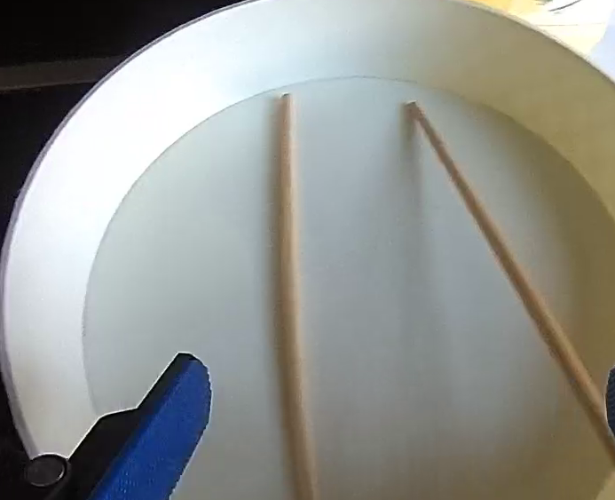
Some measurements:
Roughly how far is the surface at x=511, y=196 from the white basin at x=53, y=187 in the actual scene, in centimeters? Round it. Spell it out. -> Twenty-one centimetres
Estimate the camera's range to the white basin at x=53, y=187. (in centimeters) Round it. Spell it out. -> Twenty-two centimetres
distance from camera to the surface at x=161, y=153, in centimeters? Round it. Spell it out. -> Twenty-eight centimetres
Tell me the distance from the viewpoint to the surface at x=372, y=2. (in centimeters) Round it. Spell it out. -> Twenty-six centimetres
